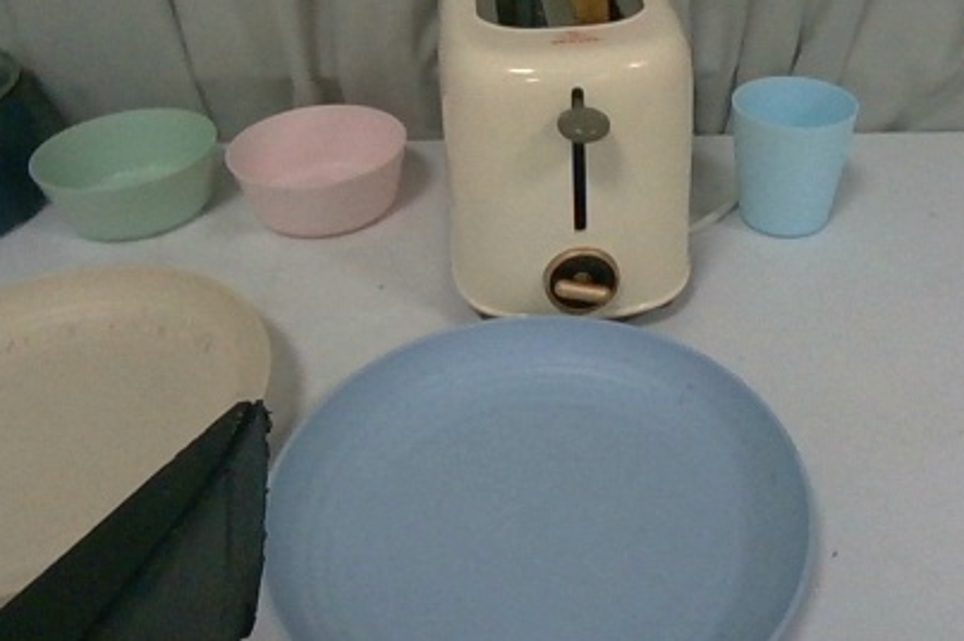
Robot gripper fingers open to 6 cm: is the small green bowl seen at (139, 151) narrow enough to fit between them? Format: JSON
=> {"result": false}
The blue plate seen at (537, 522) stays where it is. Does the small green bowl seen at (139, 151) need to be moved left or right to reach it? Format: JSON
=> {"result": "right"}
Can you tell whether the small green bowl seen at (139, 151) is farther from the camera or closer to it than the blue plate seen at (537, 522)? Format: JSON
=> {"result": "farther"}
